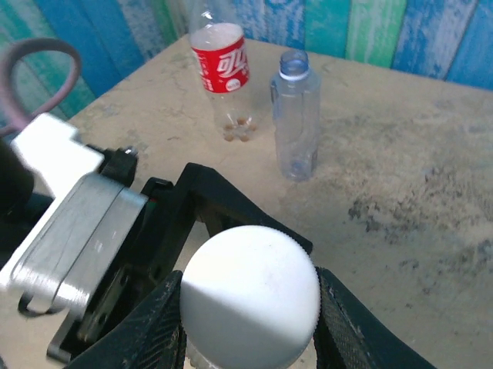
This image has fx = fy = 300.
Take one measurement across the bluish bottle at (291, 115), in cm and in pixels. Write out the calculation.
Real size ~ 5.3 cm
Edges: (274, 115), (319, 116)
Size in pixels = sqrt((319 - 274)**2 + (116 - 115)**2) = 45 px
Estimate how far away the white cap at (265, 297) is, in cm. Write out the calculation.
Real size ~ 3.7 cm
Edges: (180, 297), (319, 297)
Size in pixels = 319 - 180 = 139 px
Distance from the camera = focal length * real size / size in pixels = 300 * 3.7 / 139 = 8.0 cm
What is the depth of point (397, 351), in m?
0.052
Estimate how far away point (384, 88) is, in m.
0.529
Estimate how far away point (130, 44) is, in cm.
74.6
